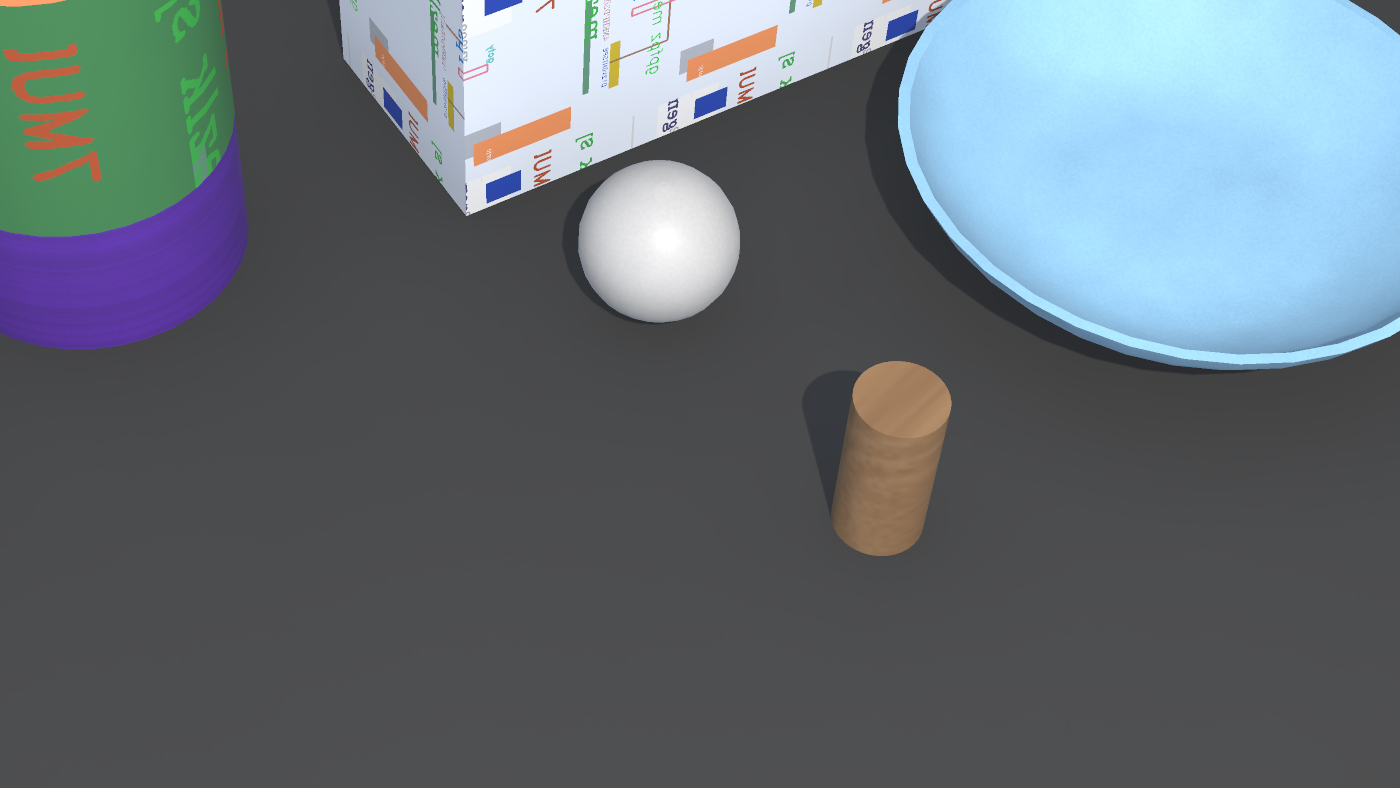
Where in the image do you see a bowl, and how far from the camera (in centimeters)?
[1169,169], 62.2 centimeters

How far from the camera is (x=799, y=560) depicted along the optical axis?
1.765 feet

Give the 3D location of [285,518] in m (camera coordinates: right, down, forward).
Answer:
(-0.095, 0.029, 0.536)

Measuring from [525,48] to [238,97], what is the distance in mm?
98

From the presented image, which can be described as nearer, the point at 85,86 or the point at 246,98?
the point at 85,86

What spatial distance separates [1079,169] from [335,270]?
0.198 meters

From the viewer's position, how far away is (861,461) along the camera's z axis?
51.8 cm

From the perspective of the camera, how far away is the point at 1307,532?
1.813 feet

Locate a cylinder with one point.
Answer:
(889, 457)

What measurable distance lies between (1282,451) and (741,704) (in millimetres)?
154

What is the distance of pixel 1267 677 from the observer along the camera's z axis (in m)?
0.526

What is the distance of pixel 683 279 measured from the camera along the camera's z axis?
555 mm

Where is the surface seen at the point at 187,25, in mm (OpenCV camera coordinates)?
(-113, -81, 512)

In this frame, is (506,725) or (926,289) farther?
(926,289)

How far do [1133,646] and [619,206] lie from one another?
0.519ft

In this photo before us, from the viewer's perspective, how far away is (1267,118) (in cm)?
63.3

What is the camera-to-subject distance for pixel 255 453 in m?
0.547

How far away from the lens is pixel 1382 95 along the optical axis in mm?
621

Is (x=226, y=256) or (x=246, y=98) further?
(x=246, y=98)
